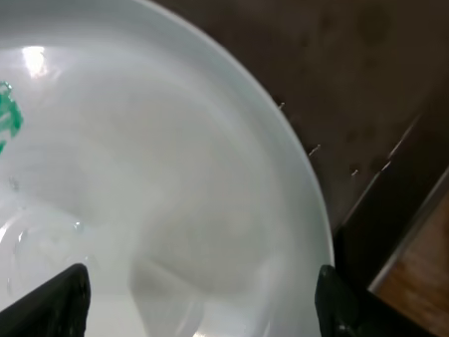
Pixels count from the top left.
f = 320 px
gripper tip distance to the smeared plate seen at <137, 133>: 0.051 metres.
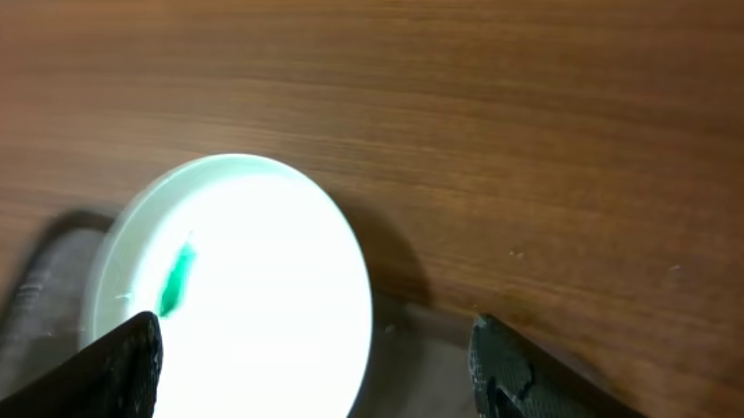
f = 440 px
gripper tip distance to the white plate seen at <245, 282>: 0.188 metres.
